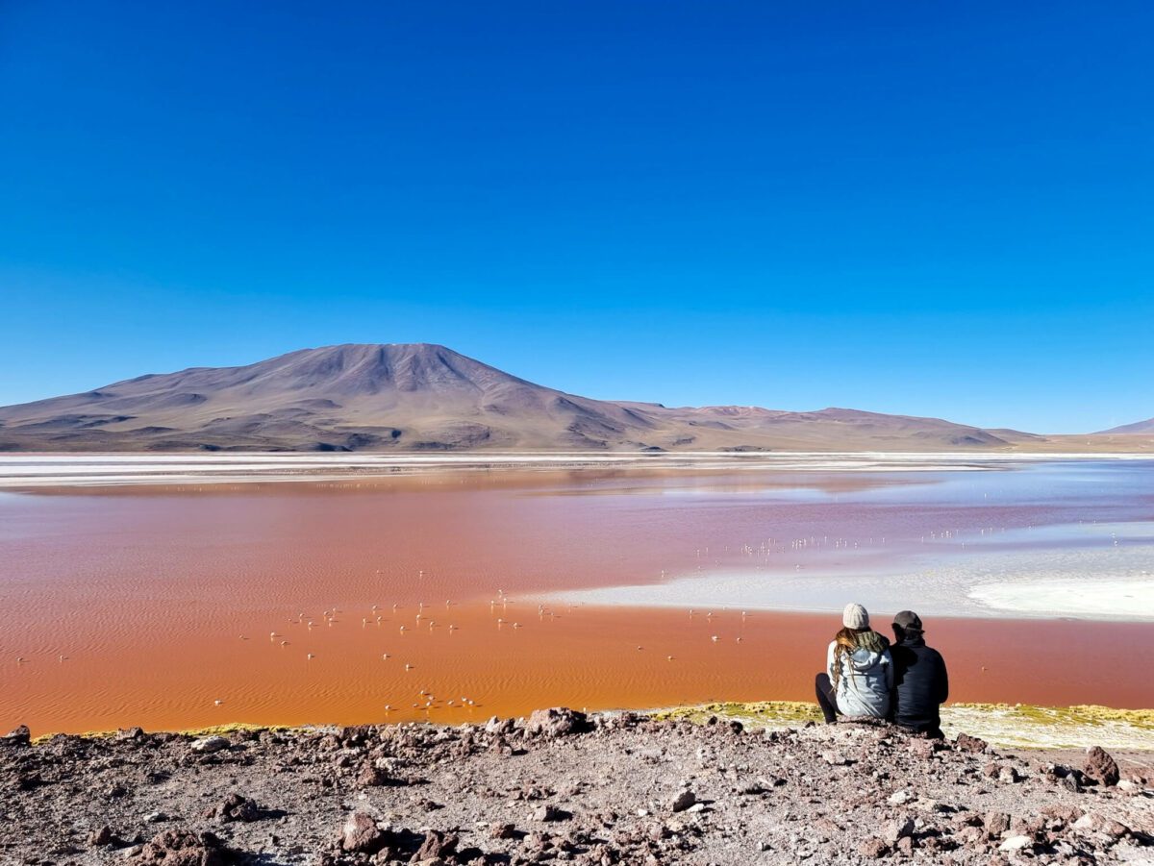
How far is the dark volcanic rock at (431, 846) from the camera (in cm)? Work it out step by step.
Edges: (412, 857), (455, 853)
Real span ≈ 25.8 cm
Span in the image = √((455 - 412)² + (857 - 853)²) = 43 px
Focal length ≈ 760 px
Distance from the camera = focal length × real span / span in the image = 760 × 25.8 / 43 = 456.0 cm
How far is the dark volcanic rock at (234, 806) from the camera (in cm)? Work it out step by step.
Edges: (208, 813), (260, 812)
Real span ≈ 36.1 cm
Span in the image = √((260 - 208)² + (813 - 812)²) = 52 px
Distance from the camera = focal length × real span / span in the image = 760 × 36.1 / 52 = 527.6 cm
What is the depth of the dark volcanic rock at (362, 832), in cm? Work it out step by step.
Edges: (339, 839), (385, 839)
Real span ≈ 28.2 cm
Span in the image = 385 - 339 = 46 px
Distance from the camera = focal length × real span / span in the image = 760 × 28.2 / 46 = 465.9 cm
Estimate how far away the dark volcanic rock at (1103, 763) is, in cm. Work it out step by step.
Edges: (1101, 747), (1101, 784)
Real span ≈ 28.7 cm
Span in the image = 784 - 747 = 37 px
Distance from the camera = focal length × real span / span in the image = 760 × 28.7 / 37 = 589.5 cm
